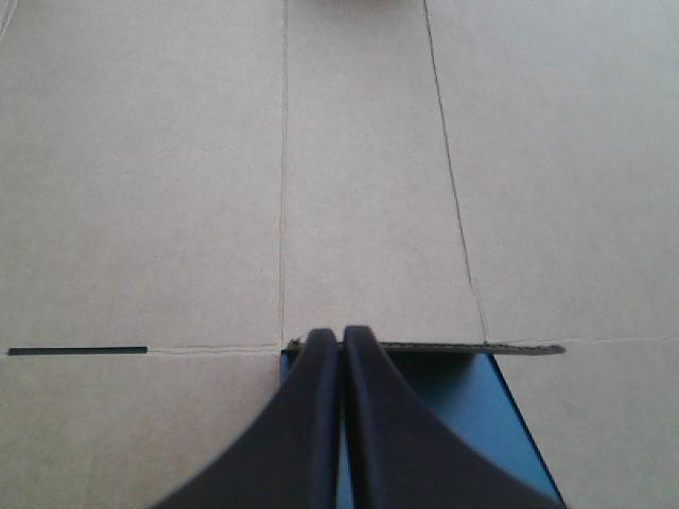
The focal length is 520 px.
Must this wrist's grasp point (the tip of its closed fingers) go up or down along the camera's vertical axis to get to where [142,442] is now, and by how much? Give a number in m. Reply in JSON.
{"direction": "down", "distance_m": 0.059}

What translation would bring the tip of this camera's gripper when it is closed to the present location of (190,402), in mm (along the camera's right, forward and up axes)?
(-64, 107, -43)

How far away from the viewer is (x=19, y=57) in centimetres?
29.5

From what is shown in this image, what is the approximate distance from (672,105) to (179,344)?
1.128 feet

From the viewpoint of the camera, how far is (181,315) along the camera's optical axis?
0.243m

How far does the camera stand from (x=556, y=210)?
305 millimetres

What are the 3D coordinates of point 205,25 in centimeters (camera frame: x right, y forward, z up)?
(-8.1, 33.0, 12.7)

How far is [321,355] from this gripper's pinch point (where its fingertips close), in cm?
2.1

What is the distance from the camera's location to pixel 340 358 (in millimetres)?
101

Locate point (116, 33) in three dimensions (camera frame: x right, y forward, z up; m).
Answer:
(-0.129, 0.311, 0.115)

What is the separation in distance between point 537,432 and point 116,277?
209 millimetres

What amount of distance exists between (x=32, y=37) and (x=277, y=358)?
23.1cm

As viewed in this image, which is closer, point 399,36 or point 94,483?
point 94,483

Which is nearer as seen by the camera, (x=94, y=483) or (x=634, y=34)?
(x=94, y=483)

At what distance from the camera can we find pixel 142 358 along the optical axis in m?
0.233

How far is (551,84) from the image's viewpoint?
13.80 inches

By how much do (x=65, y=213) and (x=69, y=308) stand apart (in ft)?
0.156

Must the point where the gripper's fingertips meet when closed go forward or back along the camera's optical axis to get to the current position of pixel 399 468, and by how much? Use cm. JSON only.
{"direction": "back", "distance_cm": 5.4}

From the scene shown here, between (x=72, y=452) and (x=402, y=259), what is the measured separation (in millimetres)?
171

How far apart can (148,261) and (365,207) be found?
11.4 cm

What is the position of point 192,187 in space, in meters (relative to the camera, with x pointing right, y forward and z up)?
(-0.074, 0.273, 0.022)

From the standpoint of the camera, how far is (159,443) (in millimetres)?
220

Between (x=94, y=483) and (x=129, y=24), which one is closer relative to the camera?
(x=94, y=483)

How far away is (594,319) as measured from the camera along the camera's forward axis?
275 mm

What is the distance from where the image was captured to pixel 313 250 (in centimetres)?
26.5
